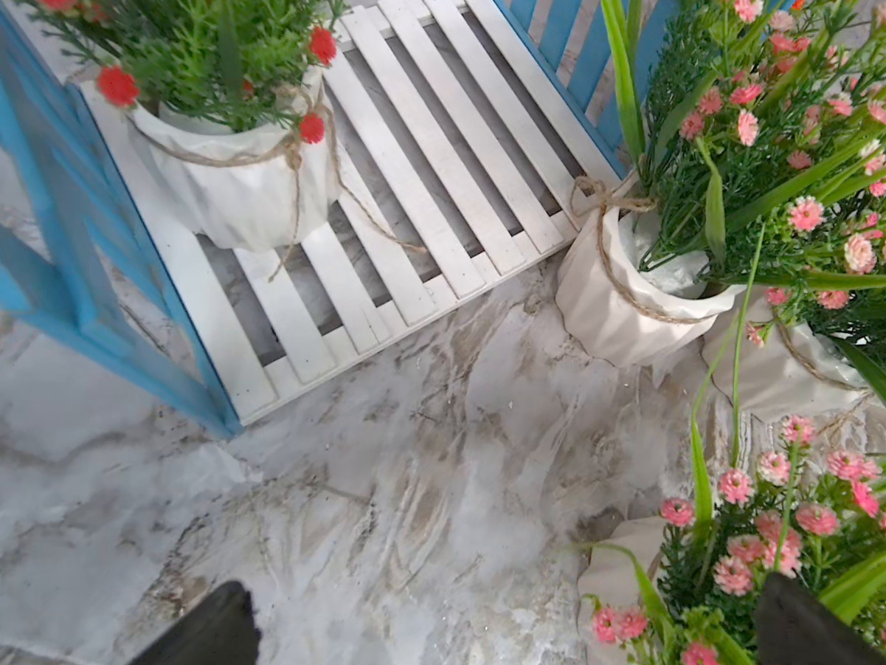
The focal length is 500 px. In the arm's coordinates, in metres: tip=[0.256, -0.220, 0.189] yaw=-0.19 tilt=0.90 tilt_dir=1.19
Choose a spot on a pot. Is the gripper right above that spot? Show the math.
Pot: pixel (255, 206)
Where the gripper would land: (427, 567)
Gap right in the image: about -0.096 m
Gap up in the image: about 0.148 m
Image right, in the arm's axes = (cos(yaw), sin(yaw)) = (cos(-0.19), sin(-0.19)) = (0.982, -0.189)
Image up, in the arm's axes = (-sin(yaw), cos(yaw)) = (0.189, 0.982)
Move = gap right * image right + gap up * image up = -0.096 * (0.982, -0.189) + 0.148 * (0.189, 0.982) = (-0.066, 0.163) m
New position = tip + move = (0.256, -0.220) + (-0.066, 0.163) = (0.190, -0.057) m
Distance to move = sqrt((-0.066)^2 + 0.163^2) = 0.176 m
Lined up (within 0.02 m)? 0.176 >= 0.02, so no
